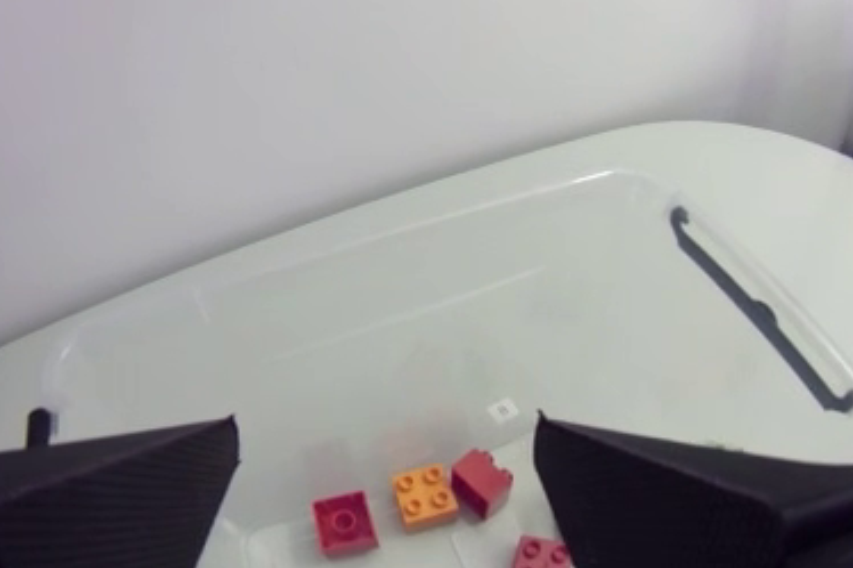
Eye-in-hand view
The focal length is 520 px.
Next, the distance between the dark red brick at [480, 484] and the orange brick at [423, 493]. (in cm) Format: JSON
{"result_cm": 3.4}
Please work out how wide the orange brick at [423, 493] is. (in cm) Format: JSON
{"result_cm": 3.3}
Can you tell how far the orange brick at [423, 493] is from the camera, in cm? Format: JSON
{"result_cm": 28.3}
